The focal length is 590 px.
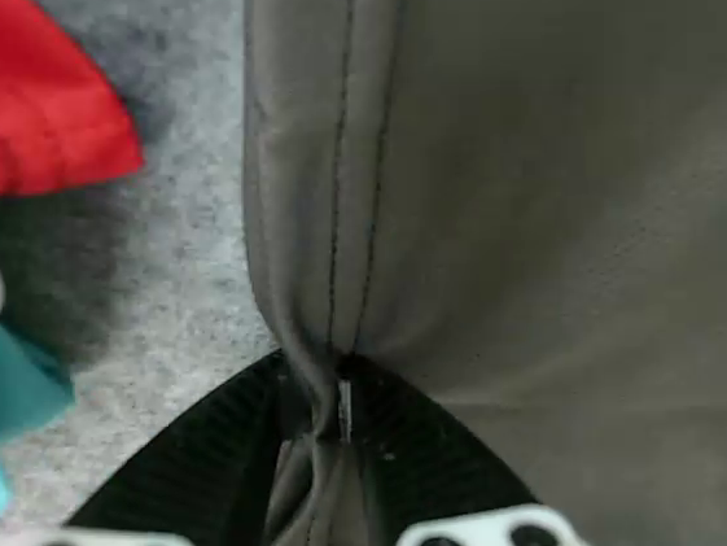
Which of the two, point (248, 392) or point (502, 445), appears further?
point (502, 445)

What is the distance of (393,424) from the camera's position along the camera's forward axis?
10.0cm

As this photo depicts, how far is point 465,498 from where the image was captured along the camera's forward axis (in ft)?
0.276

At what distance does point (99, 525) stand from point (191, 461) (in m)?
0.016

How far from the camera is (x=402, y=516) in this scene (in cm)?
8.2

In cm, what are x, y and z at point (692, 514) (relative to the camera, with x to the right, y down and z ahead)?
(7.8, 5.7, 14.5)

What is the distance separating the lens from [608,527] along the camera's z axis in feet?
0.477

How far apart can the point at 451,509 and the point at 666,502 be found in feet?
0.291

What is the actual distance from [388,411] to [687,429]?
0.265ft

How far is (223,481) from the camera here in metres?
0.086

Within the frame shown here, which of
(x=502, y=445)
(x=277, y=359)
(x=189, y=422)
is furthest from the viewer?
(x=502, y=445)

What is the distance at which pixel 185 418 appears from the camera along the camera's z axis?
99mm

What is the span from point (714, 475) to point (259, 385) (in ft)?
0.362

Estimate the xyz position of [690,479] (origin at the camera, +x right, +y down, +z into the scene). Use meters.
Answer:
(0.077, 0.048, 0.143)

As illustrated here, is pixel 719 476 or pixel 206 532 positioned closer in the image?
pixel 206 532

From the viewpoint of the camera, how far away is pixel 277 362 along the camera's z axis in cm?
11.8

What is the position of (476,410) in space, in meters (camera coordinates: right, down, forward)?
(0.026, 0.032, 0.138)

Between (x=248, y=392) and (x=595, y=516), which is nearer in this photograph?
(x=248, y=392)

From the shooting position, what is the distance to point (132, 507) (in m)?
0.081

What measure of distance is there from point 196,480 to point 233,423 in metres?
0.013

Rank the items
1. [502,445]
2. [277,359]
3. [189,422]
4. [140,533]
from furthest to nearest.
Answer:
[502,445] → [277,359] → [189,422] → [140,533]

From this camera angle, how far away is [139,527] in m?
0.078

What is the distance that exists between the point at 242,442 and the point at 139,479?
1.6 centimetres
